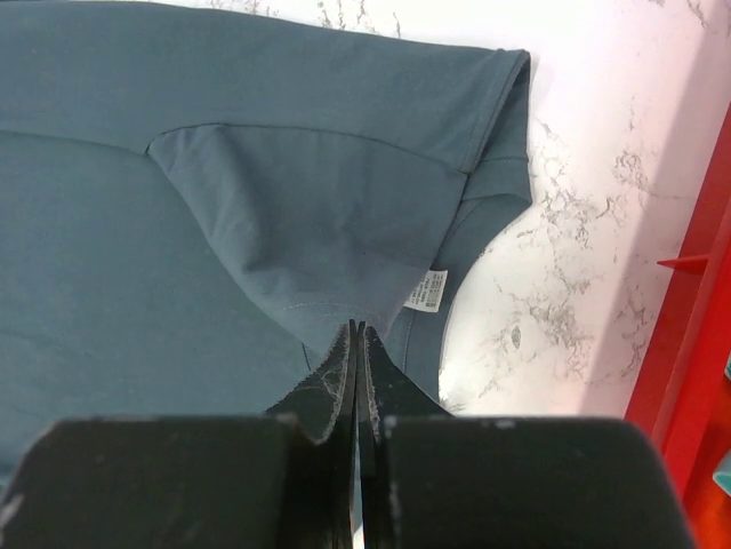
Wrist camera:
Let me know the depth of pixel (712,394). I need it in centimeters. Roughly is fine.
19
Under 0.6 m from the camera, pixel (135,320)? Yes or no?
Yes.
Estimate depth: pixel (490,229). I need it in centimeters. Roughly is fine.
28
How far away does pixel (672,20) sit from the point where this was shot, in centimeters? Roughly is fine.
27
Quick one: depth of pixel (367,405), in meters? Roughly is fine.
0.08
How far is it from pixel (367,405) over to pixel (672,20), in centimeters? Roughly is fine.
32
